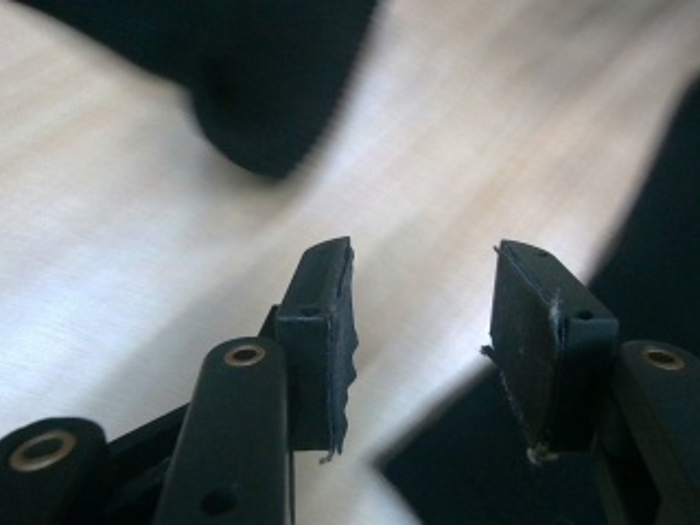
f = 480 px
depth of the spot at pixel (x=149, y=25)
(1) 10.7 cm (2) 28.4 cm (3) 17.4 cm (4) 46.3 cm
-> (3) 17.4 cm
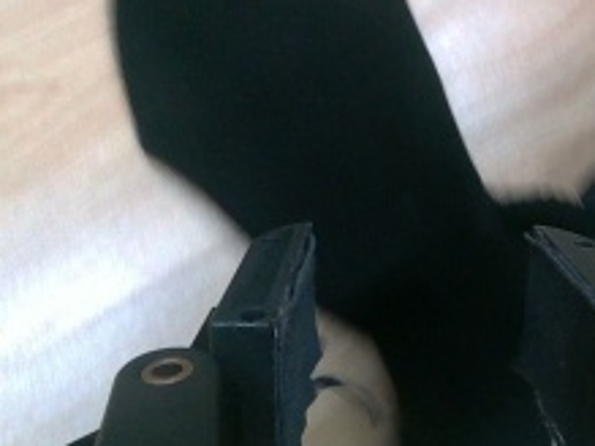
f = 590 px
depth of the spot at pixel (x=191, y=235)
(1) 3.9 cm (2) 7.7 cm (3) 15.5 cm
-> (3) 15.5 cm
